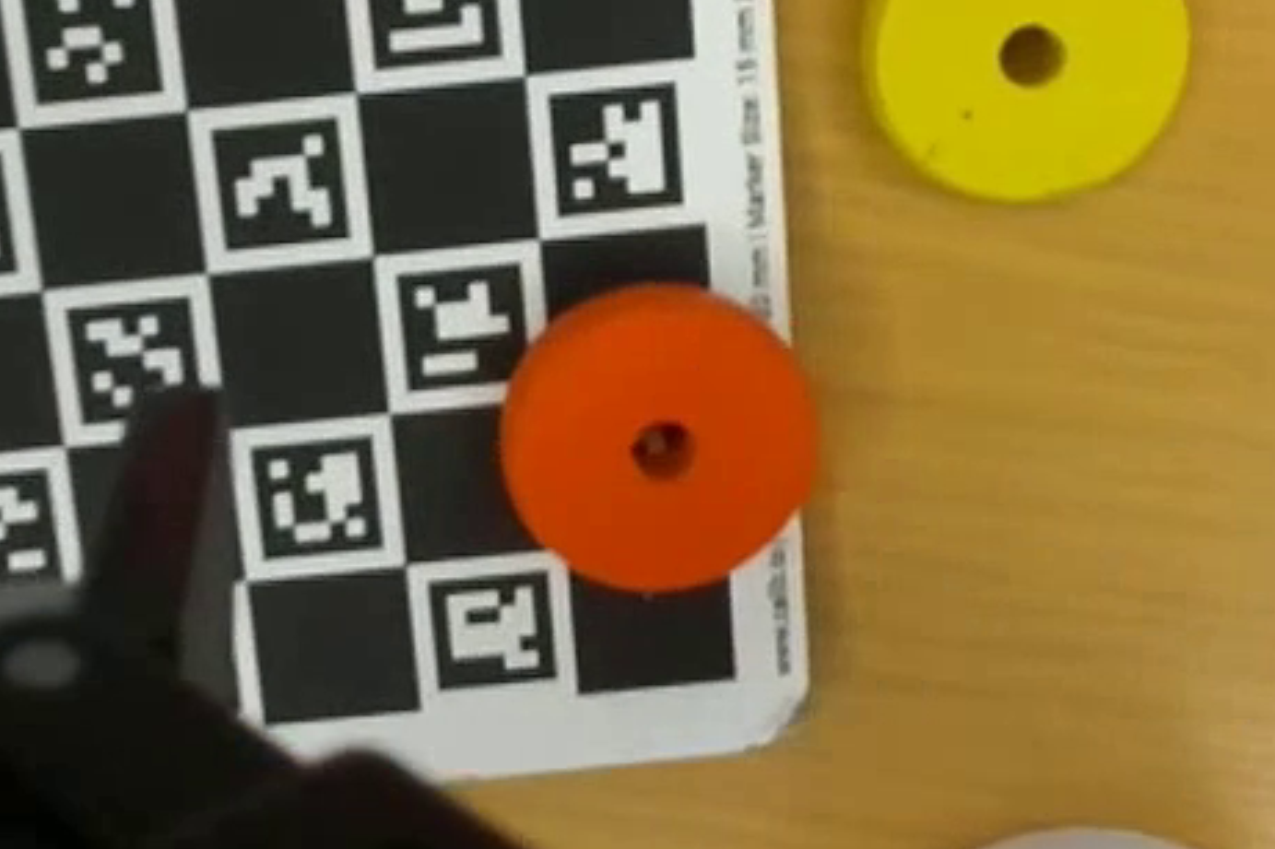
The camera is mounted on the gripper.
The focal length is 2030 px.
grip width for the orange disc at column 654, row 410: 3.7 cm.
